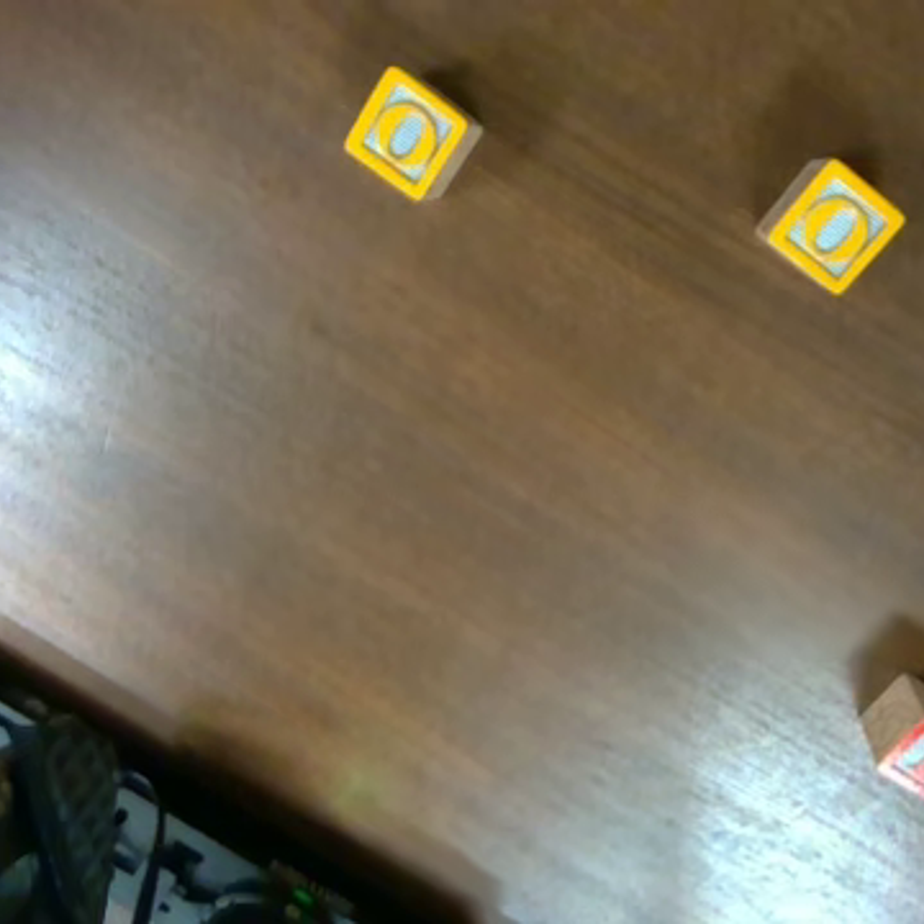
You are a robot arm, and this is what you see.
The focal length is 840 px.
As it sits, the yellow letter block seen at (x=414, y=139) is 3 cm tall.
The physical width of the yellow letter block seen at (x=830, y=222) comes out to 3 cm.
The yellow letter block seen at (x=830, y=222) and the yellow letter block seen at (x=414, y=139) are 13 cm apart.
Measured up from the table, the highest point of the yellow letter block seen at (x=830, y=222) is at 3 cm.
